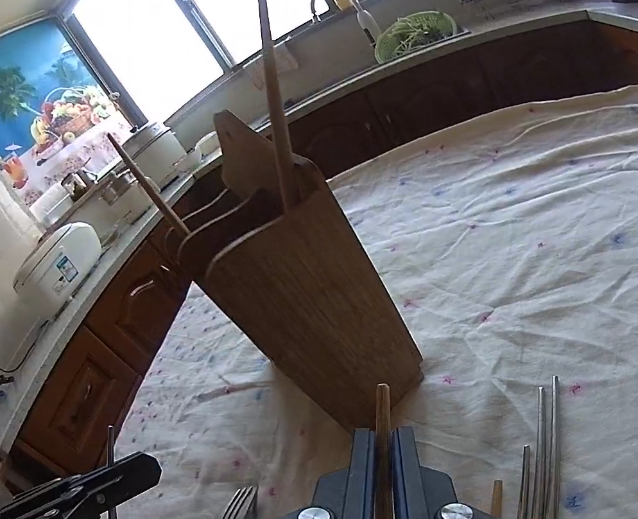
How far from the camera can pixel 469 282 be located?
0.265 meters

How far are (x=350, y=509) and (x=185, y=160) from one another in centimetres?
164.3

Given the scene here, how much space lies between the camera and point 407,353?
216mm

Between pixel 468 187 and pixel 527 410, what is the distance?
0.815 ft

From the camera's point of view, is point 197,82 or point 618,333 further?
point 197,82

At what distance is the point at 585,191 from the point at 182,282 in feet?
3.983

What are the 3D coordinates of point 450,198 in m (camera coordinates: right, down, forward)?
(0.125, -0.062, 0.366)

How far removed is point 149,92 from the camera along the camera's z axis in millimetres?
2059

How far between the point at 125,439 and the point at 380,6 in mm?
1641

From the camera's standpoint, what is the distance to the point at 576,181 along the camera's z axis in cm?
28.6

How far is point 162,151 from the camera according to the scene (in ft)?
5.428

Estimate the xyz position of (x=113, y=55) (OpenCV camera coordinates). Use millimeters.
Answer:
(-1263, -1278, 1925)

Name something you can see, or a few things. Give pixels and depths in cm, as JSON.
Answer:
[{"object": "green colander", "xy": [414, 35], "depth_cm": 117.9}, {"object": "white floral tablecloth", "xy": [626, 256], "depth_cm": 20.1}, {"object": "wooden chopstick", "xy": [382, 417], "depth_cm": 12.4}, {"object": "rice cooker", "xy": [58, 272], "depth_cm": 109.7}]

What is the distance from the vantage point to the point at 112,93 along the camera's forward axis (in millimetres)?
2005

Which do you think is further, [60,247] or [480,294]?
[60,247]

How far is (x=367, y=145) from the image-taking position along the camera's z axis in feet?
4.007

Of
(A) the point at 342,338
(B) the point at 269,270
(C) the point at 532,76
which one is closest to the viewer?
(B) the point at 269,270

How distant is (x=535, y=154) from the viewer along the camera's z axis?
13.63 inches
